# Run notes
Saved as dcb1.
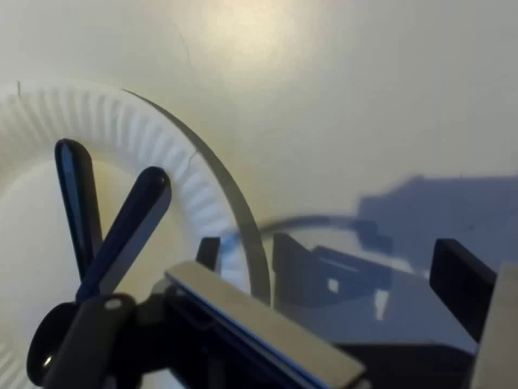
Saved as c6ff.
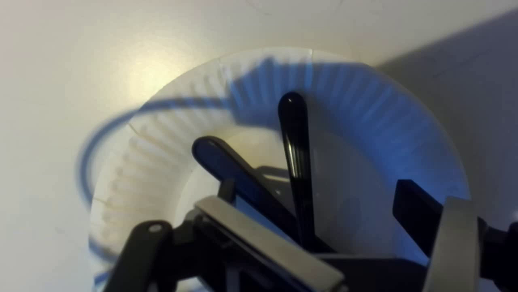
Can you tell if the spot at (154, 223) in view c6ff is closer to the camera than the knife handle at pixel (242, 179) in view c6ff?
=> Yes
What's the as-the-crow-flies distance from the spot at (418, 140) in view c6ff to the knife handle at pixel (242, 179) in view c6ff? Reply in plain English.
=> Estimated: 4.1 inches.
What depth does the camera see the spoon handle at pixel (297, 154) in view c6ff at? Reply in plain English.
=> Around 6.7 inches.
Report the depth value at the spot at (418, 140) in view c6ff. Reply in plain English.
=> Roughly 6.9 inches.
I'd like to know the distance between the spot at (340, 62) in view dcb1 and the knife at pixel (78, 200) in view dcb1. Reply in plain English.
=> Close to 6.2 inches.
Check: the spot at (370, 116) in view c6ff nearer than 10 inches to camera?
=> Yes
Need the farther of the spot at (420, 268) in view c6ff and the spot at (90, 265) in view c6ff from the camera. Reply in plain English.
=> The spot at (90, 265) in view c6ff, by depth.
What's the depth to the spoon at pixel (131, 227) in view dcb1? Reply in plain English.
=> That's 8.6 inches.
